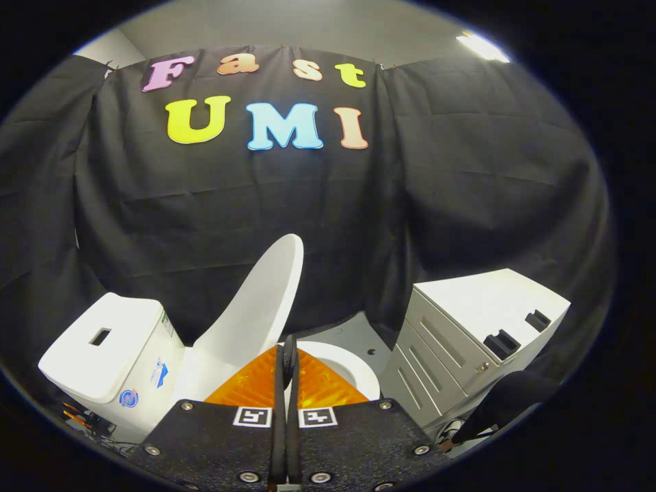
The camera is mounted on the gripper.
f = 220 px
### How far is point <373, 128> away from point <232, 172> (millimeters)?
Approximately 890 mm.

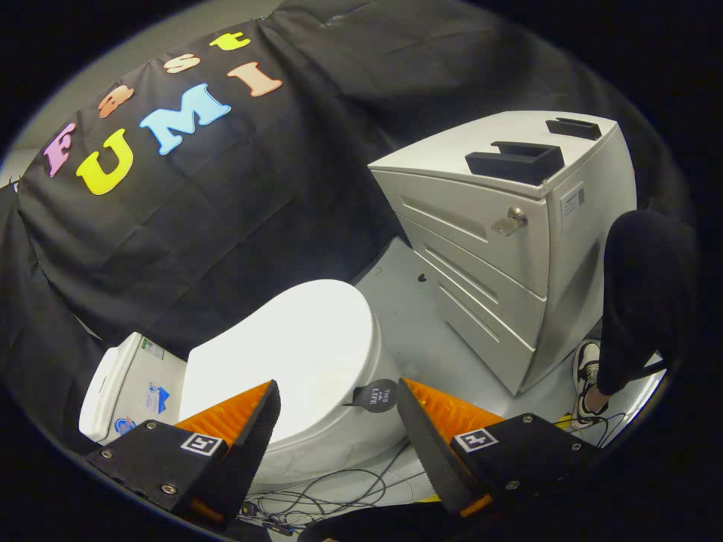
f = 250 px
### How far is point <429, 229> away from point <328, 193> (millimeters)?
Approximately 828 mm.

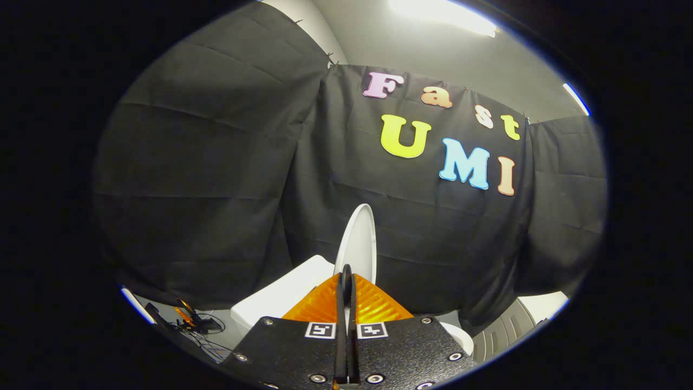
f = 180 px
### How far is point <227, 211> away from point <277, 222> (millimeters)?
Approximately 350 mm.

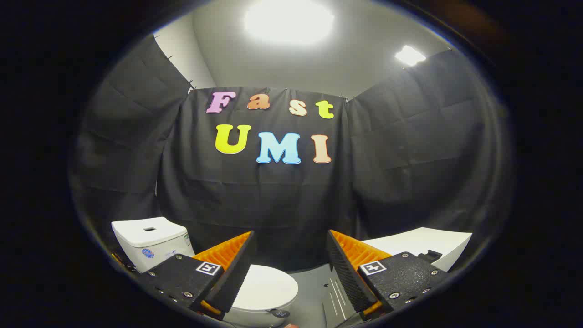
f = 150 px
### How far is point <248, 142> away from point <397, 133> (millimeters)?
Approximately 1235 mm.

